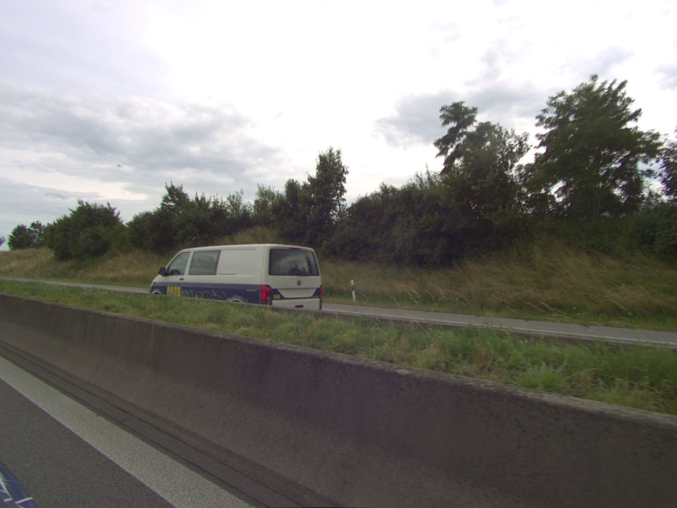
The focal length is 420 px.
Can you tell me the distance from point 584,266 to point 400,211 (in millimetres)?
9921

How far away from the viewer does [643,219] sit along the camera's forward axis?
18.9 meters

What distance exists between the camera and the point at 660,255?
17.6 m

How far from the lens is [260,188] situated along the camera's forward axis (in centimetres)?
4149

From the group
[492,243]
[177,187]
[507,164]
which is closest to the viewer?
[507,164]

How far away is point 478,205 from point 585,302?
23.4ft

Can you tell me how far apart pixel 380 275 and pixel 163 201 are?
43.7 meters

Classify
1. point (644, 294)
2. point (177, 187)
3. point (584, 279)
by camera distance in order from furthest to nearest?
point (177, 187) > point (584, 279) > point (644, 294)

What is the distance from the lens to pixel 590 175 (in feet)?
64.5

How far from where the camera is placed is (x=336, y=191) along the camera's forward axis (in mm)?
29186

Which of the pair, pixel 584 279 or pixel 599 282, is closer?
pixel 599 282

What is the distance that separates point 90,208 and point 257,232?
115 feet

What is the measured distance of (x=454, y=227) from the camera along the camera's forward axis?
73.6 feet

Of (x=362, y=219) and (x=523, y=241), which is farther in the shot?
(x=362, y=219)

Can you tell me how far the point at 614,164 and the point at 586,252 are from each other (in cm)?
771

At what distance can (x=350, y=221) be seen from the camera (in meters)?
28.8

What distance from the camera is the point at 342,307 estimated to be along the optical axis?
22.4ft

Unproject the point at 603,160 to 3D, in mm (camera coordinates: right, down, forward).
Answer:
(12820, -4385, 20868)

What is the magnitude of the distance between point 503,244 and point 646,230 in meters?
6.00

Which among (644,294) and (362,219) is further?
(362,219)

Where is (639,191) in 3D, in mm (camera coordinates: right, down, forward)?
(15311, -3087, 22052)

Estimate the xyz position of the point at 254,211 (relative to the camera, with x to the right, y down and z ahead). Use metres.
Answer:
(-9.17, -4.52, 45.67)

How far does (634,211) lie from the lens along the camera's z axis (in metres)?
20.8
